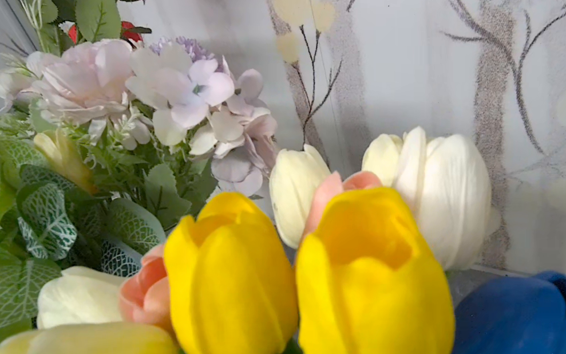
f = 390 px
[request] What's the depth of the point at (271, 138) in this frame?
[reply] 24.2 centimetres
[request] Please report the distance between the lens and the point at (162, 333).
[reply] 11.6 centimetres
[request] camera to the point at (251, 265) distance pls
[reply] 9.7 centimetres
